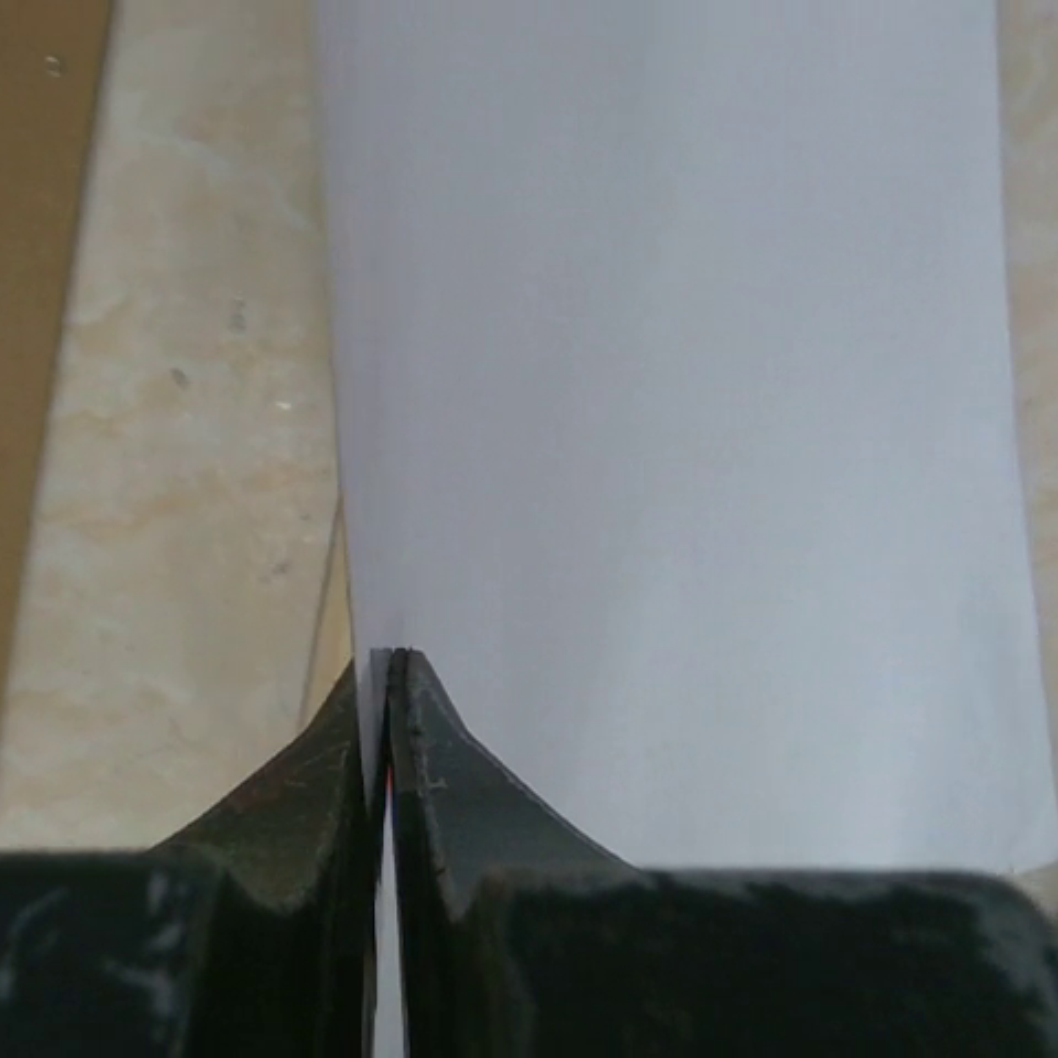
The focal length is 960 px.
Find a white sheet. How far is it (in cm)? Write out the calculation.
Location: (684, 505)
Opposite edges: (340, 452), (1013, 417)
Apparent size = √((1013 - 340)² + (452 - 417)²) = 674 px
Real size ≈ 21.4 cm
Depth = focal length · real size / apparent size = 960 · 21.4 / 674 = 30.5 cm
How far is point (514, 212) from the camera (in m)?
0.26
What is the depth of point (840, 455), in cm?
29.3
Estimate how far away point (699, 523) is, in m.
0.29
